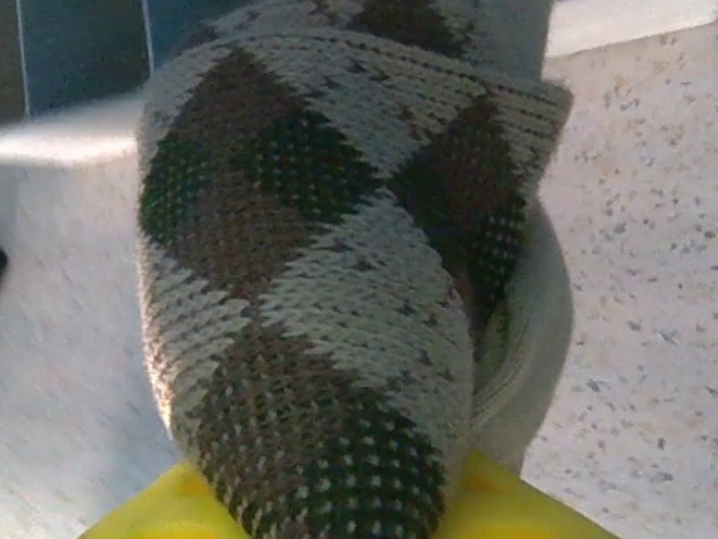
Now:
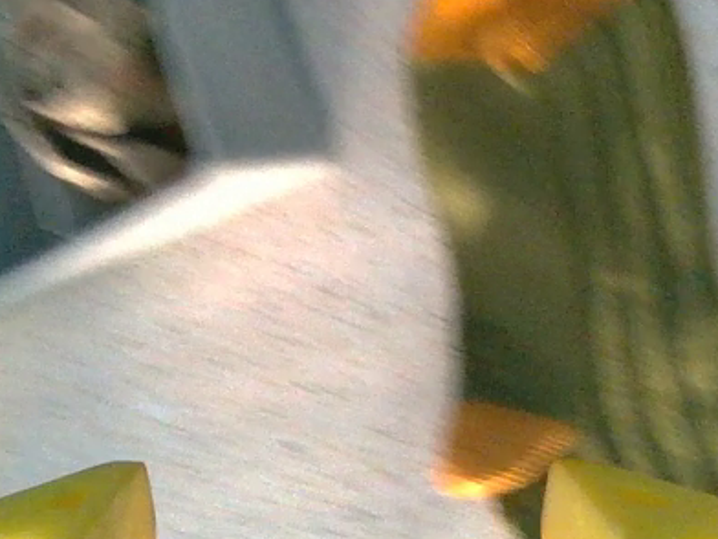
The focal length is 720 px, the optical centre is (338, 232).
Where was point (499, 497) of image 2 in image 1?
out of view
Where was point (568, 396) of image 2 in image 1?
out of view
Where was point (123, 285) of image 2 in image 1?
hidden
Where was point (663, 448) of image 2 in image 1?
out of view
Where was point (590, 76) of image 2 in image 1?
out of view
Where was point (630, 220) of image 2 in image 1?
out of view
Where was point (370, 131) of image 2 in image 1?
out of view
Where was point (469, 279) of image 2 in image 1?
out of view
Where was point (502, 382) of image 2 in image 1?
out of view
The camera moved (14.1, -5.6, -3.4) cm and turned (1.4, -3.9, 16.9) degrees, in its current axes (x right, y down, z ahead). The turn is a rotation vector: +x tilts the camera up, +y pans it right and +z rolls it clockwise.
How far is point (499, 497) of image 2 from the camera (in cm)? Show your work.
Same point in image 1: out of view, so can't triangulate
Depth by eye ≈ 23.3 cm
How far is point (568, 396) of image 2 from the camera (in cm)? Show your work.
Same point in image 1: out of view, so can't triangulate
Depth by eye ≈ 22.1 cm
